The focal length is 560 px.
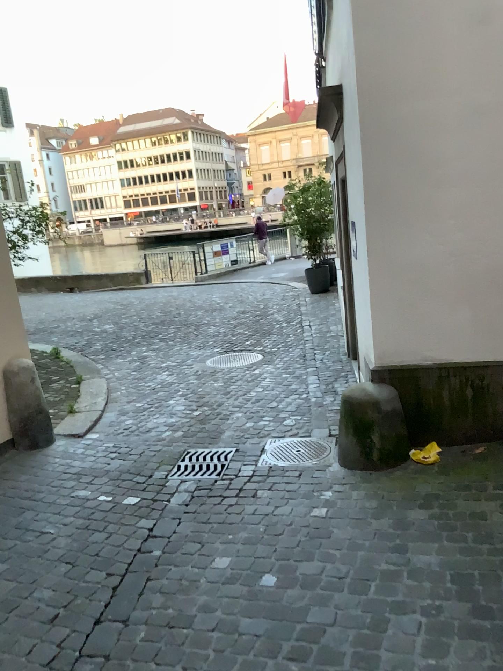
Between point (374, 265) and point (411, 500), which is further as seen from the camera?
point (374, 265)

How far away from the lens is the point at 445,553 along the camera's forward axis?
7.93 ft

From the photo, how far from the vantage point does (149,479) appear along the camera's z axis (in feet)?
12.2

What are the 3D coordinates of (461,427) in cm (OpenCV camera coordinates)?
(134, 63, 356)

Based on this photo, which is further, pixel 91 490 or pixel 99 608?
pixel 91 490

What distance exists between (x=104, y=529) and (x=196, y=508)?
0.52 metres

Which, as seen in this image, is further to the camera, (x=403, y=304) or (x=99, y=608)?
(x=403, y=304)

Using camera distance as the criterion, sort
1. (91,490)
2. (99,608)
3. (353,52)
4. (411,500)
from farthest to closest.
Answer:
(91,490), (353,52), (411,500), (99,608)

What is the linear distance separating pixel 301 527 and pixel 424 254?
1760mm

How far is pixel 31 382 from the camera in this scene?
4.36 meters

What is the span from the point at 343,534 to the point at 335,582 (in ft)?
1.26

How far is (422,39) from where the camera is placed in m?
3.13

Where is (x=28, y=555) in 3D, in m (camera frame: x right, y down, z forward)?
(-1.12, 1.15, 2.82)

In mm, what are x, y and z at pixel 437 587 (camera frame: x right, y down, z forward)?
(739, 1023, 2203)

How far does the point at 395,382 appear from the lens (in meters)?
3.62

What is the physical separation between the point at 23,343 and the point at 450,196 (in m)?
3.30

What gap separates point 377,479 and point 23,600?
1.95 m

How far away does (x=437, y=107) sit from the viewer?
319 cm

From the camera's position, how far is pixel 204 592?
240cm

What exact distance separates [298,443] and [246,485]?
2.57ft

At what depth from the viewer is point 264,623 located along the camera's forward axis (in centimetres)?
214

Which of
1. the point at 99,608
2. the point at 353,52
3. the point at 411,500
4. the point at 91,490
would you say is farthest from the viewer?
the point at 91,490

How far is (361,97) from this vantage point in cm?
328
